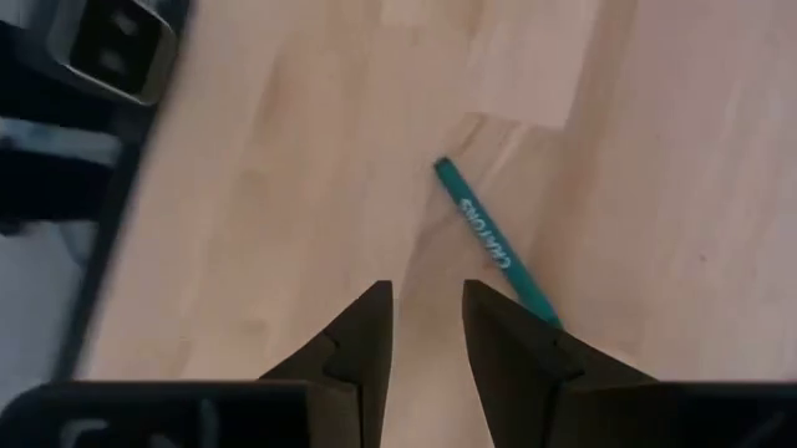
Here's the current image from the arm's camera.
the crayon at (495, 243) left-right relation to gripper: right
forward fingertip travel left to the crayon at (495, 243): 5.1 centimetres
